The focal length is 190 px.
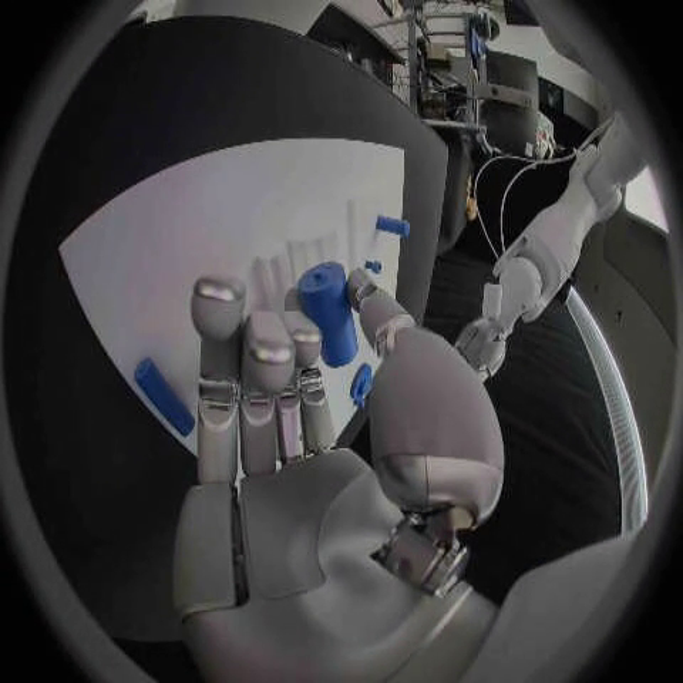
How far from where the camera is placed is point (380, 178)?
0.216 metres

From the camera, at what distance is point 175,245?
8.4 centimetres

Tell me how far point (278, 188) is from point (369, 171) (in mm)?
131

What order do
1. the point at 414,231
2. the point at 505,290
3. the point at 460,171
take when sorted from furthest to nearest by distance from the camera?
the point at 460,171, the point at 414,231, the point at 505,290

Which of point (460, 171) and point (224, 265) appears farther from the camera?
point (460, 171)

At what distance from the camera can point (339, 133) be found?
14.4 cm

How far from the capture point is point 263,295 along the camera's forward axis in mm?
146

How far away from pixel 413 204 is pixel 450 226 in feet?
3.804

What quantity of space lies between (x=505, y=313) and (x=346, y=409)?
32.2 cm

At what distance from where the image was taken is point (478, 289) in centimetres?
185.1

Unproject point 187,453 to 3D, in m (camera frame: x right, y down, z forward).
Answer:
(-0.127, 0.077, 0.123)

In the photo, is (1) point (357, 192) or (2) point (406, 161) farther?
(2) point (406, 161)

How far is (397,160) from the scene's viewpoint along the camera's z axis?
0.771 feet

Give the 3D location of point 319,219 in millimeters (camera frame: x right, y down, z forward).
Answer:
(-15, -90, 165)

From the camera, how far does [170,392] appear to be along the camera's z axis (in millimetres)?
93

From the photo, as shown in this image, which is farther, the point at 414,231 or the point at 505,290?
the point at 414,231

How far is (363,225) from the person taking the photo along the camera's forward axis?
21.6cm

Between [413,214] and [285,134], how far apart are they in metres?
0.319

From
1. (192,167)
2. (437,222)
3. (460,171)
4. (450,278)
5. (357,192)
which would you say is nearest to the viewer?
(192,167)

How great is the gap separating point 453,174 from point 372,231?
1302mm

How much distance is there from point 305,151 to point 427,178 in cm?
38.1

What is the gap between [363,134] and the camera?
0.167 meters

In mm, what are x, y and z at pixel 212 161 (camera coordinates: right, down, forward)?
(-75, -88, 83)
